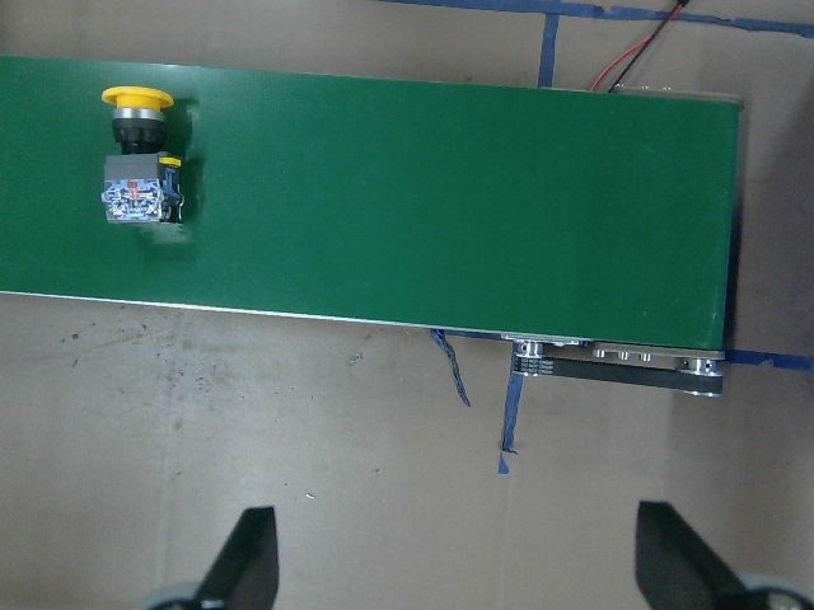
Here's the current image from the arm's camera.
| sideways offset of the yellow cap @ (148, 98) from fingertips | 17cm to the left. |
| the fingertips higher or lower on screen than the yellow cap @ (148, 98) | Lower. |
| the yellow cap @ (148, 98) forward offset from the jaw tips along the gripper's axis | 21cm. |
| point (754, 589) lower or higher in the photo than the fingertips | Lower. |
